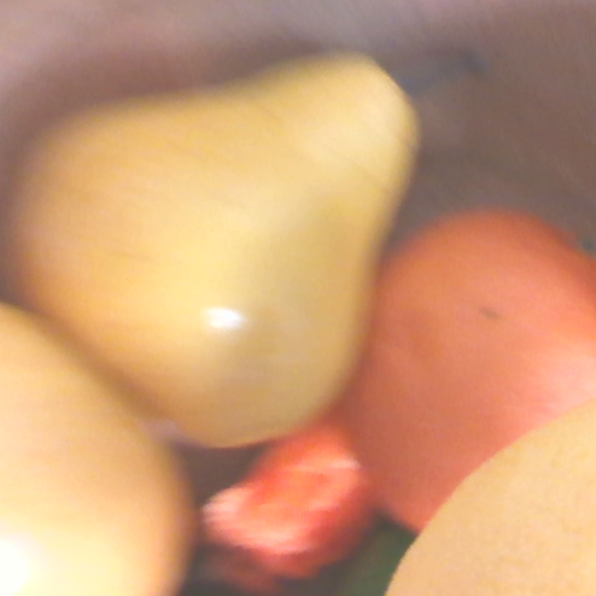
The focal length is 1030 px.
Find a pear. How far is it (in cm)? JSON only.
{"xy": [200, 229], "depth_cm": 19.5}
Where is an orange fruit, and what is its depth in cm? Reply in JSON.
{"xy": [504, 323], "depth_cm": 21.3}
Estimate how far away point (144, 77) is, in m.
0.230
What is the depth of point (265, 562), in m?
0.244
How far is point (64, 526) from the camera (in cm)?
18.0
